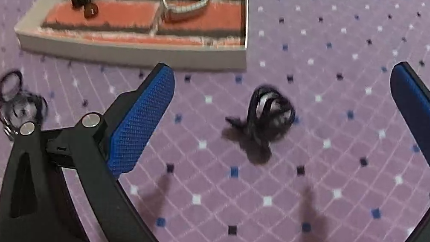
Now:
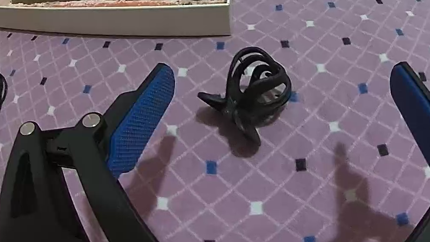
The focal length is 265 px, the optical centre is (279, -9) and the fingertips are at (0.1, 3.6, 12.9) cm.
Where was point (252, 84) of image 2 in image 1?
[266, 111]
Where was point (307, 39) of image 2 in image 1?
[308, 75]
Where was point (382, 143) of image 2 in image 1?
[363, 156]
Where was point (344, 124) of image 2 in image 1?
[335, 141]
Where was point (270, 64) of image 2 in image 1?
[280, 98]
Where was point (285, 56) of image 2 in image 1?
[290, 89]
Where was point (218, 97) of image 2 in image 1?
[239, 121]
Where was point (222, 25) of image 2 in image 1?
[240, 62]
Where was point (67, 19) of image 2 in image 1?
[100, 50]
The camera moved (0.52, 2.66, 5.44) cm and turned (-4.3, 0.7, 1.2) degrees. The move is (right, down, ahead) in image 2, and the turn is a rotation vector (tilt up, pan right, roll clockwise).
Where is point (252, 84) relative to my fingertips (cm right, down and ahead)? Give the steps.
Match in image 1: (266, 111)
Lens distortion: too large to triangulate
Depth by eye ≈ 13.2 cm
Right of the camera ≈ -1.4 cm
Down from the camera ≈ 4.8 cm
From the fingertips = (right, down, depth) - fingertips = (-1.4, 4.8, 13.2) - (0.1, 3.6, 12.9) = (-1.5, 1.2, 0.3) cm
Between the fingers? maybe
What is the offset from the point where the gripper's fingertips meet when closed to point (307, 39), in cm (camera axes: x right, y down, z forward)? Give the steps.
Match in image 1: (308, 75)
Lens distortion: too large to triangulate
Depth by eye ≈ 22.0 cm
Right of the camera = (x - centre x) × depth / focal length = (307 - 279) × 22.0 / 265 = 2.3 cm
Down from the camera = (y - centre y) × depth / focal length = (39 - (-9)) × 22.0 / 265 = 4.0 cm
From the fingertips = (right, down, depth) - fingertips = (2.3, 4.0, 22.0) - (0.1, 3.6, 12.9) = (2.2, 0.4, 9.1) cm
Between the fingers? no
